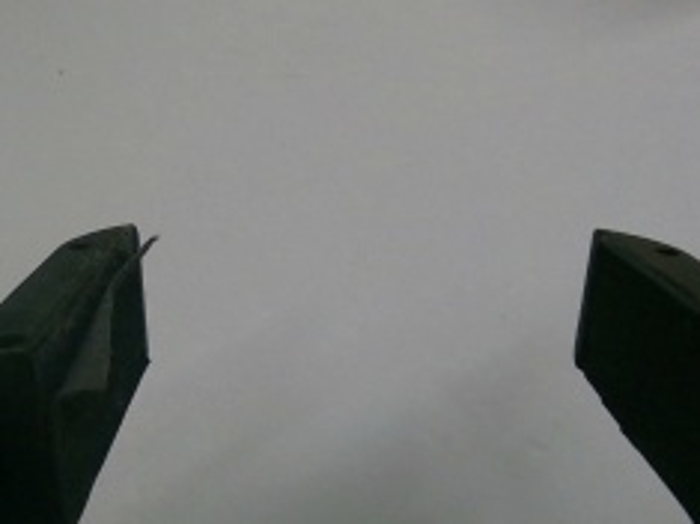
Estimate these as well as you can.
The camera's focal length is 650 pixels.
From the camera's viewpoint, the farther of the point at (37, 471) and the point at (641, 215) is the point at (641, 215).
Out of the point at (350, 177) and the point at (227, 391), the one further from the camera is the point at (350, 177).
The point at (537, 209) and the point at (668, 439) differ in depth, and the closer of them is the point at (668, 439).
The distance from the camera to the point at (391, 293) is 184 mm.
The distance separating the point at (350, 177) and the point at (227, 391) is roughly 86 mm.
